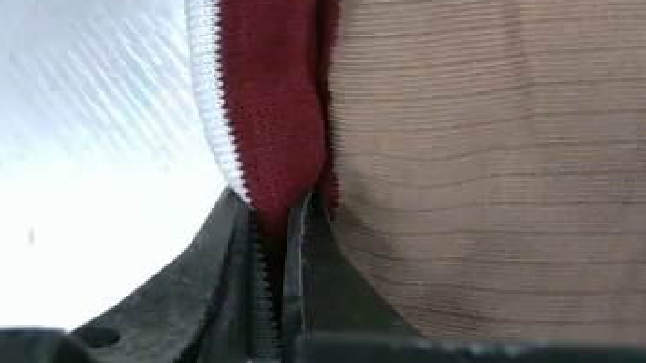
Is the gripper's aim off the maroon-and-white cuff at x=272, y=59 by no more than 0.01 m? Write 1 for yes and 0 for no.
0
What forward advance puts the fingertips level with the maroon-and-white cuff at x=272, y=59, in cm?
The maroon-and-white cuff at x=272, y=59 is 1.4 cm ahead.
